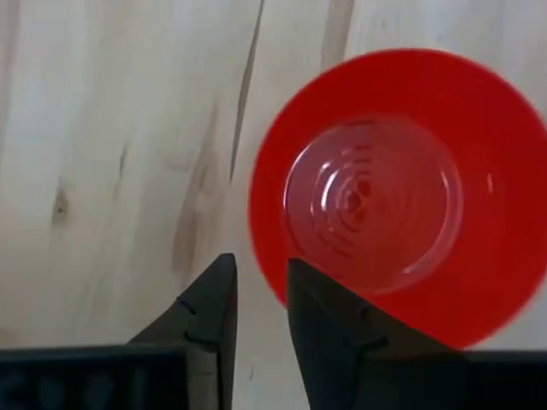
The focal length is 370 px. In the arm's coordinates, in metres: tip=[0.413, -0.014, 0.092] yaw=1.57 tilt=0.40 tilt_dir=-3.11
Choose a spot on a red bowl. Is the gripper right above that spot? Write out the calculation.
Red bowl: at (408, 191)
Where the gripper would land: (254, 253)
Error right in the image ≈ 0.075 m
Error up in the image ≈ 0.029 m
Image right, in the arm's axes = (cos(yaw), sin(yaw)) = (cos(1.57), sin(1.57)) = (0.001, 1.000)
Image up, in the arm's axes = (-sin(yaw), cos(yaw)) = (-1.000, 0.001)
Move = error right × image right + error up × image up = 0.075 × (0.001, 1.000) + 0.029 × (-1.000, 0.001) = (-0.029, 0.075) m
Goal = tip + move = (0.413, -0.014) + (-0.029, 0.075) = (0.384, 0.061) m
Length of the move = √((-0.029)² + 0.075²) = 0.080 m
Lined up (within 0.02 m)? 0.080 ≥ 0.02, so no
